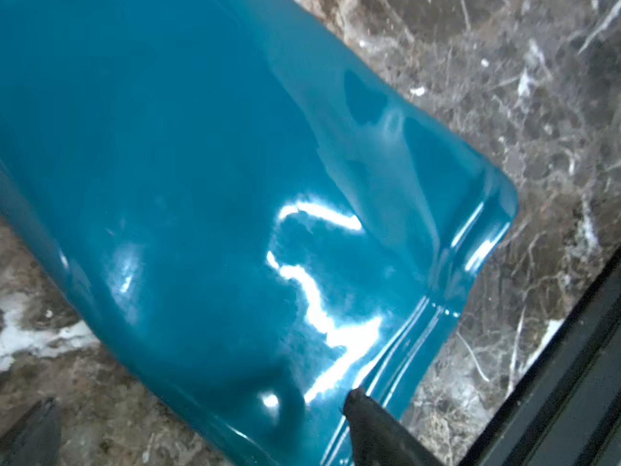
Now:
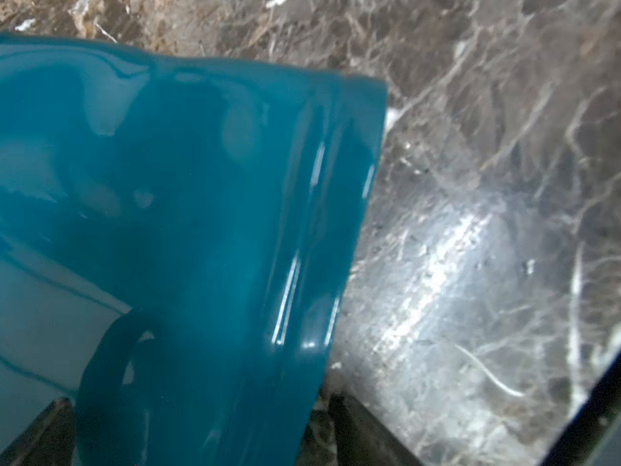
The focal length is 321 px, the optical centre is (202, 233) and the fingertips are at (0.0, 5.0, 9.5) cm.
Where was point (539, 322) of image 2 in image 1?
[502, 342]
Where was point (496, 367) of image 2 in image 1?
[480, 361]
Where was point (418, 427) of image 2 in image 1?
[439, 387]
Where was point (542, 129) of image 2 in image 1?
[520, 240]
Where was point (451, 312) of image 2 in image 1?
[466, 323]
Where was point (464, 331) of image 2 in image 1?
[470, 336]
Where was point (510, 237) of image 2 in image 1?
[498, 291]
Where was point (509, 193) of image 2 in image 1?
[502, 267]
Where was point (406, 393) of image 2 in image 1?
[437, 365]
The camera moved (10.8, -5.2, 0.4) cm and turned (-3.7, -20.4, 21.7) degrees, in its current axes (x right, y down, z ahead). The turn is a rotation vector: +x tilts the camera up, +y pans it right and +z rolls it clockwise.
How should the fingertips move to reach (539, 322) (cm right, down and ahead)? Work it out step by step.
Same point in image 1: (502, 342)
Lens distortion: small
Corrected for the turn = (502, 342) rotated by (3.7, 20.4, -21.7) degrees = (873, 159)
Shift in x = 873 - 539 = 334 px
Pixels from centre = 873 - 202 = 671 px
Depth = (focal length * move right - pixels from centre * move ahead) / shift = (321 * 10.8 - 671 * 0.4) / 334 = (3466.8 - 268.4) / 334 = 3198.4 / 334 = 9.6 cm
Right of the camera ~ 10.1 cm
Down from the camera ~ 2.5 cm
Offset = (right, down, depth) - fingertips = (10.1, 2.5, 9.6) - (0.0, 5.0, 9.5) = (10.1, -2.5, 0.1) cm
If I closed now, would that point be between the fingertips? no
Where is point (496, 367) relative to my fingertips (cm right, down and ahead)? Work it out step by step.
Same point in image 1: (480, 361)
Lens distortion: small
Corrected for the turn = (480, 361) rotated by (3.7, 20.4, -21.7) degrees = (828, 202)
Shift in x = 828 - 496 = 332 px
Pixels from centre = 828 - 202 = 626 px
Depth = (focal length * move right - pixels from centre * move ahead) / shift = (321 * 10.8 - 626 * 0.4) / 332 = (3466.8 - 250.4) / 332 = 3216.4 / 332 = 9.7 cm
Right of the camera ~ 8.9 cm
Down from the camera ~ 3.8 cm
Offset = (right, down, depth) - fingertips = (8.9, 3.8, 9.7) - (0.0, 5.0, 9.5) = (8.9, -1.2, 0.2) cm
If I closed now, would that point be between the fingertips? no
